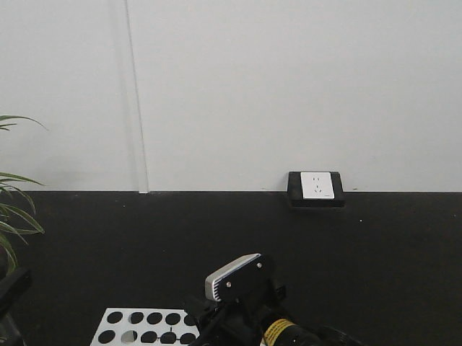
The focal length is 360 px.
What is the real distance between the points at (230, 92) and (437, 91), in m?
0.551
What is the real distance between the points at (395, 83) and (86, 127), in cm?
85.6
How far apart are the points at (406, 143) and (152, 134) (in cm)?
72.2
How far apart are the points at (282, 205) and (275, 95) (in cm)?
30.6
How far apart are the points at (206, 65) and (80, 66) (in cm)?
33.5
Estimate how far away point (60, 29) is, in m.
0.894
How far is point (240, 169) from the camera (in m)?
1.050
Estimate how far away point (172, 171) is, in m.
1.050
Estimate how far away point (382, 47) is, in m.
0.908
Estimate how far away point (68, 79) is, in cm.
95.0
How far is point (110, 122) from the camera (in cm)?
99.4
